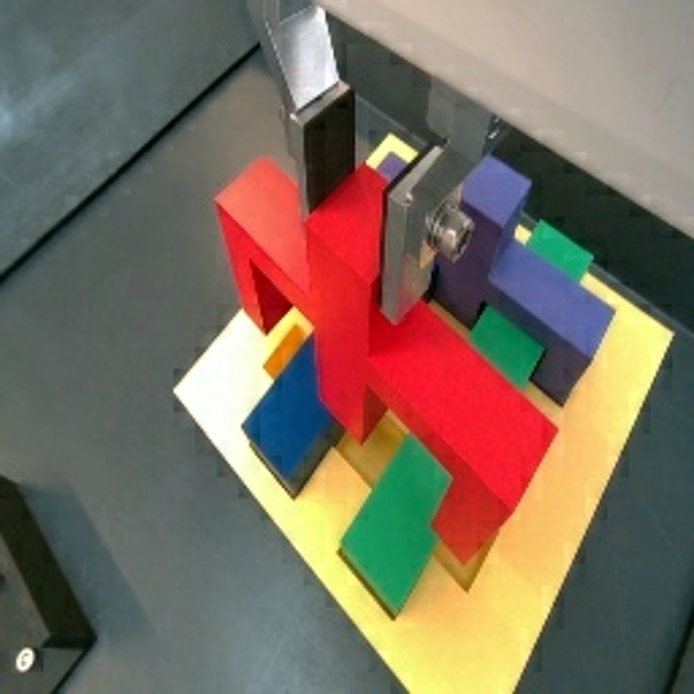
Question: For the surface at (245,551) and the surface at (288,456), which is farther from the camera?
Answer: the surface at (245,551)

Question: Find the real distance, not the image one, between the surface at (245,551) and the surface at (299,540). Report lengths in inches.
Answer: 2.8 inches

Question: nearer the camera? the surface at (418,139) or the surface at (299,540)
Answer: the surface at (299,540)

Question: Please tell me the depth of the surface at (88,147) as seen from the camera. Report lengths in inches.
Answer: 16.2 inches

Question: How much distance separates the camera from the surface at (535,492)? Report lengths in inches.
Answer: 9.4 inches

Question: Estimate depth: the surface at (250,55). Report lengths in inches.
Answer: 19.2 inches

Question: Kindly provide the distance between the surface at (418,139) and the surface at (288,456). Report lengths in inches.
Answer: 11.7 inches

